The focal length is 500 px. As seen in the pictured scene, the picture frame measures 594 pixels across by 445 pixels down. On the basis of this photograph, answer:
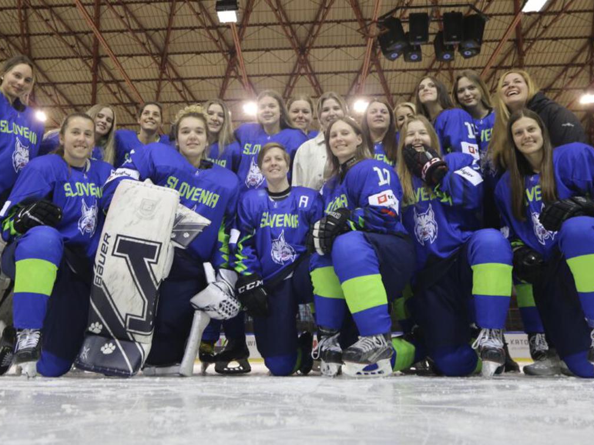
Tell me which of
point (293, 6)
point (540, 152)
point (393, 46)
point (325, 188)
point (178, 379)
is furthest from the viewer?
point (293, 6)

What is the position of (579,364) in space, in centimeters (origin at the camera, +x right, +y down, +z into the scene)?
(119, 60, 211)

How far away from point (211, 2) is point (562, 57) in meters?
8.07

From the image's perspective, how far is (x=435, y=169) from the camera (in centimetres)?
238

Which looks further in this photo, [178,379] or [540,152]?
[540,152]

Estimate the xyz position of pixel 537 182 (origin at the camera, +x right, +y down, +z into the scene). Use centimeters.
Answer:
(111, -19, 231)

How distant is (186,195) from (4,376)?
3.95 ft

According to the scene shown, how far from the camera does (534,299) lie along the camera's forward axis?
2.36 m

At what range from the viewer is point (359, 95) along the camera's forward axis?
12377mm

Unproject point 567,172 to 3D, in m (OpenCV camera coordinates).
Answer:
(1.19, -0.22, 2.21)

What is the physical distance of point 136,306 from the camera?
7.39 feet

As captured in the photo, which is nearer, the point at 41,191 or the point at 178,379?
the point at 178,379

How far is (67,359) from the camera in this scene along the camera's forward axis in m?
2.49

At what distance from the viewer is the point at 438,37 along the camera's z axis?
8.33m

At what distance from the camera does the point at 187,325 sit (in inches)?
103

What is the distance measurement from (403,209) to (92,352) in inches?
65.2

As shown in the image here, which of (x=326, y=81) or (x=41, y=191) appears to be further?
(x=326, y=81)

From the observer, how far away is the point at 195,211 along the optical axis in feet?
8.78

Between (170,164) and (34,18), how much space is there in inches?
394

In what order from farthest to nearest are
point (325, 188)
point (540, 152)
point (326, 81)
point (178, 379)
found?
1. point (326, 81)
2. point (325, 188)
3. point (540, 152)
4. point (178, 379)

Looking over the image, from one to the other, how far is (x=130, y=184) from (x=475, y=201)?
165 centimetres

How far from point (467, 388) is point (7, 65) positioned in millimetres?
2972

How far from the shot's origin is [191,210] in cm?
259
